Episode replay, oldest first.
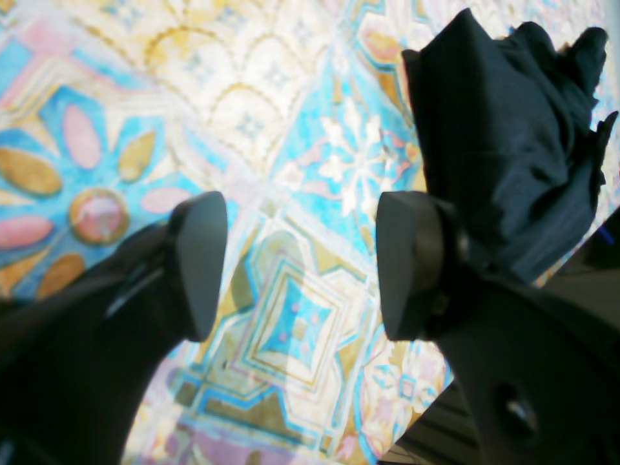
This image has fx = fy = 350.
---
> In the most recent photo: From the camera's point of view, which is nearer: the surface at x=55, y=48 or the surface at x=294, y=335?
the surface at x=55, y=48
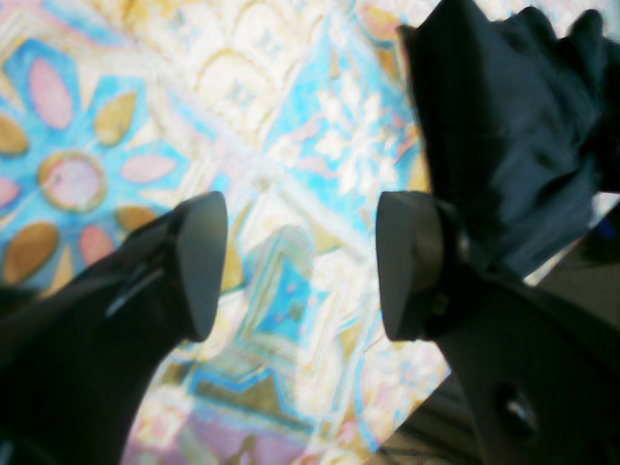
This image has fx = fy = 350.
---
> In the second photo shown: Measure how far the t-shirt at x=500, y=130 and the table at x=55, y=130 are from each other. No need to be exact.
207 millimetres
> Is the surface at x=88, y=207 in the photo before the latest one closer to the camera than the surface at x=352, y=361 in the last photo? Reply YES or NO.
YES
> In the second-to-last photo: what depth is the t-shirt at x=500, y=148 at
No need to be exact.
199 millimetres
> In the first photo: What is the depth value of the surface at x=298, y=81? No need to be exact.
162 millimetres
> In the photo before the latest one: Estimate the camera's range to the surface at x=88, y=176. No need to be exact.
107 millimetres
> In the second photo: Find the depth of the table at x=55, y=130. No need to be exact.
97 millimetres
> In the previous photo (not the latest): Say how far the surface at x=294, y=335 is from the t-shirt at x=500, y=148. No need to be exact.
155 millimetres
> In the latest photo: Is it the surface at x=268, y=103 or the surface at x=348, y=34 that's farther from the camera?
the surface at x=348, y=34
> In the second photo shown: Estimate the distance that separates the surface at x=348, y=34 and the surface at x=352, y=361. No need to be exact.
161 millimetres
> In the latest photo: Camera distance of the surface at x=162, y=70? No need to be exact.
116 millimetres
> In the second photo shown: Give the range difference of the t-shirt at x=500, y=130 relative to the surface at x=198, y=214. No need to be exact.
107 millimetres
